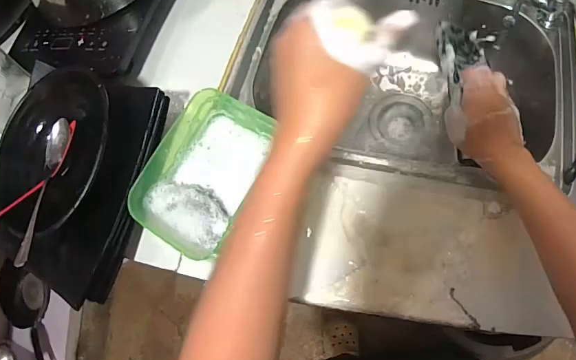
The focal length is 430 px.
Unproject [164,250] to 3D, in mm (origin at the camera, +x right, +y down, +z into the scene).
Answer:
(-149, 80, 484)

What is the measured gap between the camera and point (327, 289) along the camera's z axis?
1.455 feet

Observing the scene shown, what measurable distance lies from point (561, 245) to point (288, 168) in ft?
0.809

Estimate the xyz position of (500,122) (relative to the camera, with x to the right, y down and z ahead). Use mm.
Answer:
(222, -63, 407)

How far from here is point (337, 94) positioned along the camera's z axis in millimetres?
283

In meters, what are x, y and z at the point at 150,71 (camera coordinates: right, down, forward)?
(-0.201, -0.151, 0.570)

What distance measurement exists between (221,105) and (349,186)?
17.6 cm

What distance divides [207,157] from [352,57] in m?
0.250

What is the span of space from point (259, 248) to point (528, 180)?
0.873ft

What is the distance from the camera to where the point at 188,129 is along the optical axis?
1.553ft

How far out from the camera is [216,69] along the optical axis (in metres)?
0.551

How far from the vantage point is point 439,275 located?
423mm

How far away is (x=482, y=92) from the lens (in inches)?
16.98

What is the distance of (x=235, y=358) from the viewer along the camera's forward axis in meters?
0.292

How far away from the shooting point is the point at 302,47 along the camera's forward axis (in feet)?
0.962

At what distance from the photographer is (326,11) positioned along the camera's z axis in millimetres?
287
